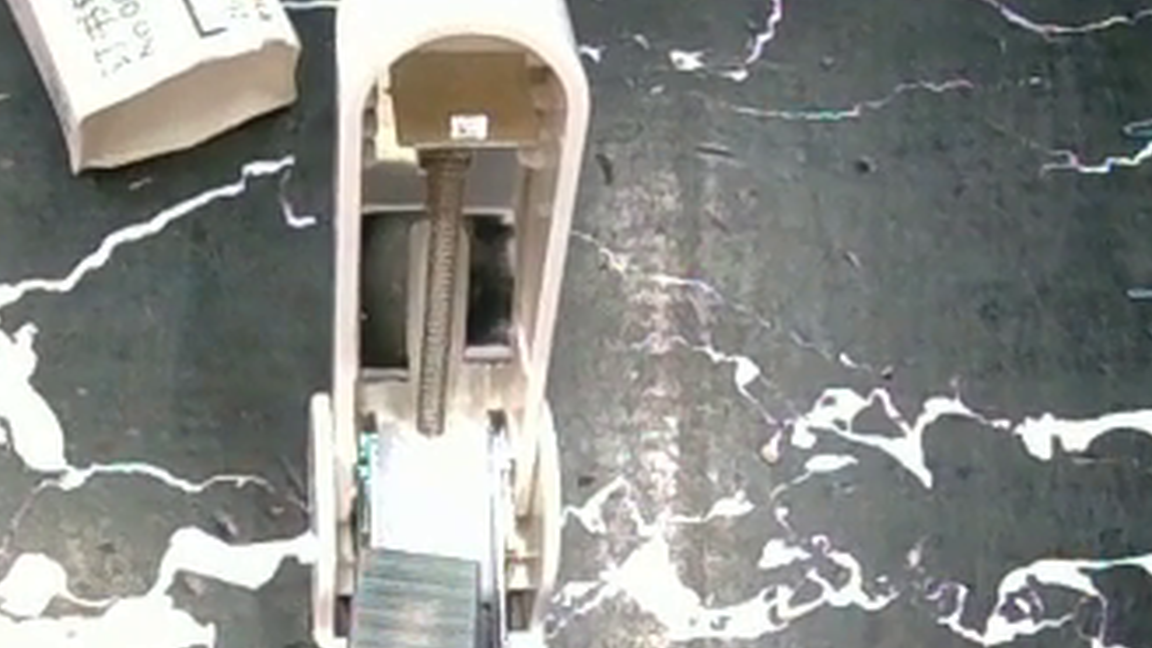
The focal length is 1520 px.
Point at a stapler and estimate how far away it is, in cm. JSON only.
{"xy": [460, 155], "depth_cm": 13.8}
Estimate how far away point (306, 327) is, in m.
0.195
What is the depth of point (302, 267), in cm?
19.7
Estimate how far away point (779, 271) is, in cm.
20.3
